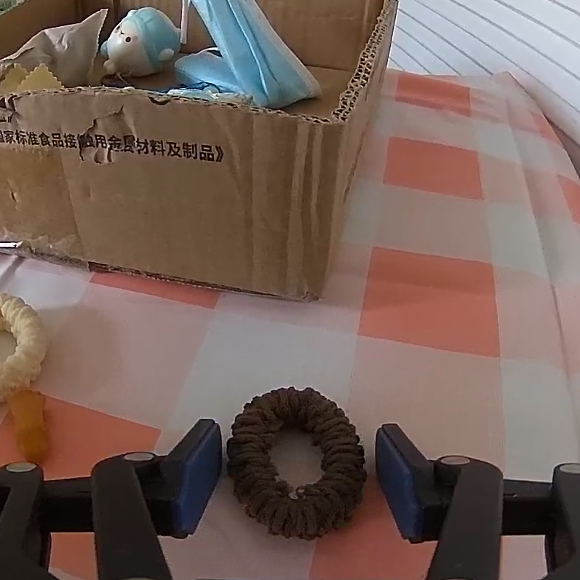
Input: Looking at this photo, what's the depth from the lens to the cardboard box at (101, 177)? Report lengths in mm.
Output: 180
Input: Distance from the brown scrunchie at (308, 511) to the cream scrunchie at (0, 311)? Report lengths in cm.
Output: 13.6
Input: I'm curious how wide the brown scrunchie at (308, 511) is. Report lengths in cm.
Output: 3.6
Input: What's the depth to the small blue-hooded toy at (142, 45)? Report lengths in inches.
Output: 12.2
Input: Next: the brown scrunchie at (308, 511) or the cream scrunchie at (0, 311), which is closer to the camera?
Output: brown scrunchie
